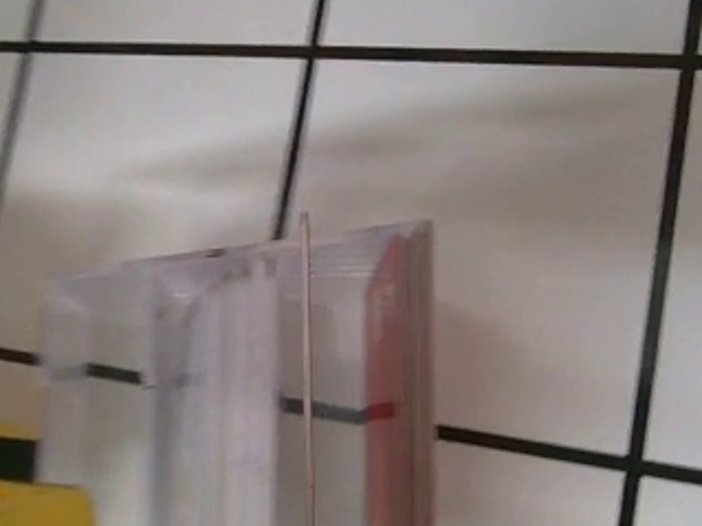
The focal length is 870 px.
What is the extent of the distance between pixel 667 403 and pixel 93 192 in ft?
0.566

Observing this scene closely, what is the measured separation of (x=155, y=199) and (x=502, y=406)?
11.8 centimetres

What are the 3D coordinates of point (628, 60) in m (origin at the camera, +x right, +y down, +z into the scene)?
(0.069, -0.051, 0.227)

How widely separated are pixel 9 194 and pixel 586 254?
17.6cm

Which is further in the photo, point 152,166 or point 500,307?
point 152,166

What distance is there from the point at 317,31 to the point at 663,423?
14.1 cm

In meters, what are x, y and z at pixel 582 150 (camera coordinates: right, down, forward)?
(0.058, -0.028, 0.226)

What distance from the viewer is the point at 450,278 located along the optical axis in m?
0.228

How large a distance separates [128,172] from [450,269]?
103 millimetres

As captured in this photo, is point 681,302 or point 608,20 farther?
point 608,20

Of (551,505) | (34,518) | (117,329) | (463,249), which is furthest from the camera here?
(117,329)

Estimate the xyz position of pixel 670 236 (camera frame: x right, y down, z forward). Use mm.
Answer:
(77, -6, 215)

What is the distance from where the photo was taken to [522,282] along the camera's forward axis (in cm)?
22.2

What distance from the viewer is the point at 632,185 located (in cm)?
22.0

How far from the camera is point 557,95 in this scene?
9.07 inches

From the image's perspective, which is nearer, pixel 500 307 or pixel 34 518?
pixel 34 518

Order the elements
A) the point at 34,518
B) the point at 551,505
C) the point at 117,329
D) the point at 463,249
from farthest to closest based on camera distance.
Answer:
the point at 117,329 > the point at 463,249 > the point at 551,505 > the point at 34,518

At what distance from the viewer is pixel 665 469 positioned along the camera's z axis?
0.203 meters

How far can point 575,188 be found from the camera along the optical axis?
22.4cm

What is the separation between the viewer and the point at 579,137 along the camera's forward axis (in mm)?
226

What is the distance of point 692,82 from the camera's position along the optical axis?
0.728 ft

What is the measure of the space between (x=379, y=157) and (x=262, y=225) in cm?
3.8

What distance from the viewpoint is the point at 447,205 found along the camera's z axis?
232mm
